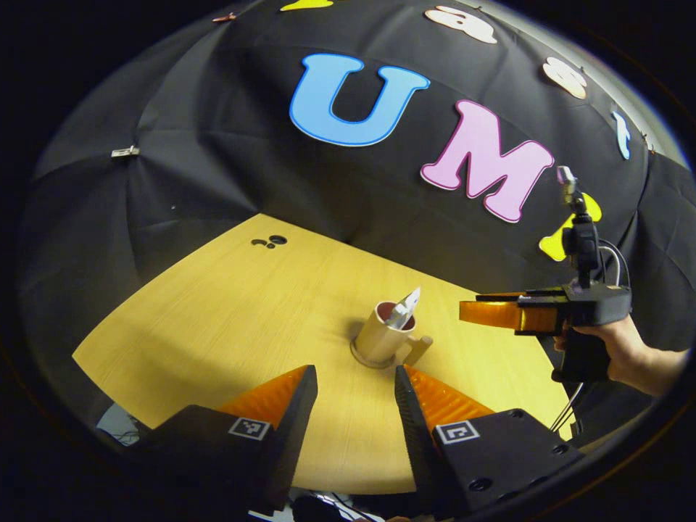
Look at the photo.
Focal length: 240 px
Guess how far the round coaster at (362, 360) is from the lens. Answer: About 372 mm
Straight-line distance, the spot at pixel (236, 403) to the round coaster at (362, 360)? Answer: About 320 mm
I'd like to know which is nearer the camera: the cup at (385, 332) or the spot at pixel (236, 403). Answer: The spot at pixel (236, 403)
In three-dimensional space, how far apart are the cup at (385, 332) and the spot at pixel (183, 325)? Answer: About 329 mm
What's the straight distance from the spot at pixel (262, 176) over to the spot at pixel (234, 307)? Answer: About 458 mm
